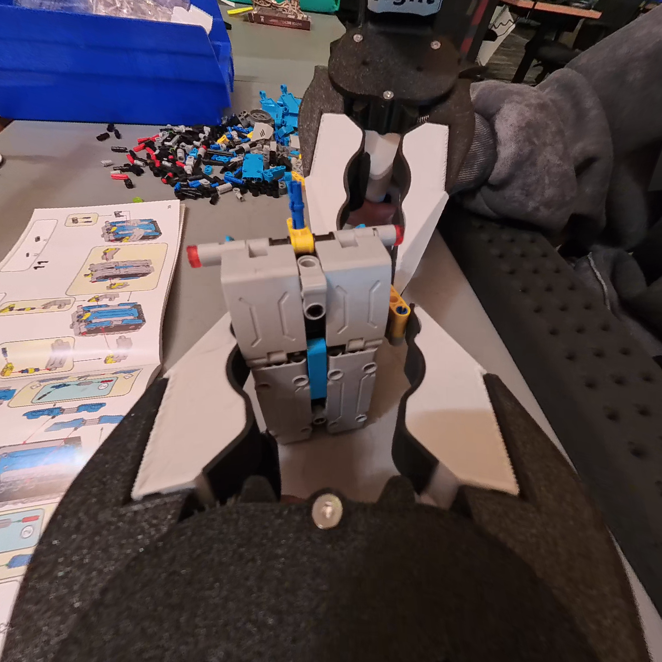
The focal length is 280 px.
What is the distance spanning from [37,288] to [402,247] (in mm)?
259

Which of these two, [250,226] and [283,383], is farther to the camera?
[250,226]

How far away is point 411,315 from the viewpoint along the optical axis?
12.4 centimetres

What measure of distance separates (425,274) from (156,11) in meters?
0.477

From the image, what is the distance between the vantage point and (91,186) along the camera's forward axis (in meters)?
0.293

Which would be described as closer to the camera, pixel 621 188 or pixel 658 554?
pixel 658 554

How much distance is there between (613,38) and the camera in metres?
0.282

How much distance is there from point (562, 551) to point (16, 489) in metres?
0.211

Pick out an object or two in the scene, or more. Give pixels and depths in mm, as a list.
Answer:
- table (200, 229): 270 mm

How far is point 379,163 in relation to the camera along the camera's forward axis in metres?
0.179

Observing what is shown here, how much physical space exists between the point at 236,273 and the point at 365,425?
0.131 meters

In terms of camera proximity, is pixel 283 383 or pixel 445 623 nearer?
pixel 445 623

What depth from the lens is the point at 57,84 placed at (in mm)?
332

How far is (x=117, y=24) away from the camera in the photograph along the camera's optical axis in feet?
0.970

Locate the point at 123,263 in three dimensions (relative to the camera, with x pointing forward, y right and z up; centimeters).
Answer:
(22.9, -17.1, 5.5)

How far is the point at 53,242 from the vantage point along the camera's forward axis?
0.239m

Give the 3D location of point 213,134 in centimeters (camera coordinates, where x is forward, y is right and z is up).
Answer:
(37.2, -15.7, 26.4)

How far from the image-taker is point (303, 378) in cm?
12.0
